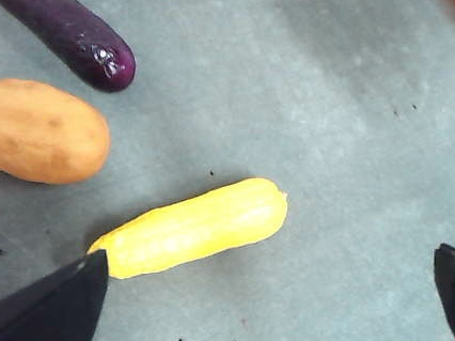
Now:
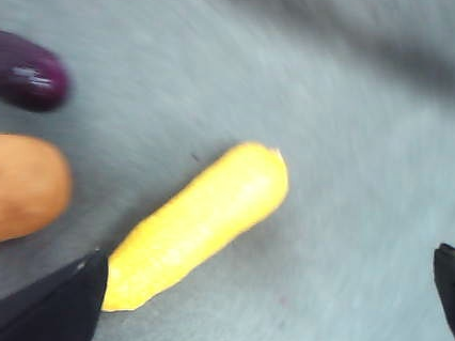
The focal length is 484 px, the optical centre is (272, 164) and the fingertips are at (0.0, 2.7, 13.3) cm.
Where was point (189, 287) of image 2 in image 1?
[170, 279]
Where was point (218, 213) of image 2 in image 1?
[221, 223]
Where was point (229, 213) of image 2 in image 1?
[229, 227]
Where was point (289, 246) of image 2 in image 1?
[265, 276]
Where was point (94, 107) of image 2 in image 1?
[144, 103]
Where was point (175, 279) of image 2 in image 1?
[164, 266]
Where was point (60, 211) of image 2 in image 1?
[90, 175]
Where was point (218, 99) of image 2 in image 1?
[247, 134]
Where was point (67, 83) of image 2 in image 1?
[132, 76]
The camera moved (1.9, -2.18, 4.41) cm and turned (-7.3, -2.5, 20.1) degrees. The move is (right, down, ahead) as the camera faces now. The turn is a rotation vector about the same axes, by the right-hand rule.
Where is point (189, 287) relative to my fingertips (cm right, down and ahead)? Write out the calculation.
Same point in image 1: (170, 279)
Lens distortion: small
With the camera's turn undone = (170, 279) rotated by (7.3, 2.5, -20.1) degrees = (227, 239)
Parallax in y = 239 - 287 = -48 px
Pixels from centre = 239 - 164 = 75 px
Depth = (focal length * move down - pixels from centre * move ahead) / parallax = (484 * (-2.18) - 75 * 4.41) / (-48) = (-1055.12 - 330.75) / (-48) = -1385.87 / (-48) = 28.9 cm
Right of the camera = (x - centre x) * depth / focal length = (189 - 272) * 28.9 / 484 = -5.0 cm
Down from the camera = (y - centre y) * depth / focal length = (287 - 164) * 28.9 / 484 = 7.3 cm
Offset = (right, down, depth) - fingertips = (-5.0, 7.3, 28.9) - (0.0, 2.7, 13.3) = (-5.0, 4.6, 15.6) cm
Is that point where the fingertips would close? no
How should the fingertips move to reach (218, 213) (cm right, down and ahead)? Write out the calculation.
Same point in image 1: (221, 223)
Lens distortion: small
With the camera's turn undone = (221, 223) rotated by (7.3, 2.5, -20.1) degrees = (255, 172)
Parallax in y = 172 - 213 = -41 px
Pixels from centre = 172 - 164 = 8 px
Depth = (focal length * move down - pixels from centre * move ahead) / parallax = (484 * (-2.18) - 8 * 4.41) / (-41) = (-1055.12 - 35.28) / (-41) = -1090.4 / (-41) = 26.6 cm
Right of the camera = (x - centre x) * depth / focal length = (218 - 272) * 26.6 / 484 = -3.0 cm
Down from the camera = (y - centre y) * depth / focal length = (213 - 164) * 26.6 / 484 = 2.7 cm
Offset = (right, down, depth) - fingertips = (-3.0, 2.7, 26.6) - (0.0, 2.7, 13.3) = (-3.0, 0.0, 13.3) cm
Is that point where the fingertips would close? no
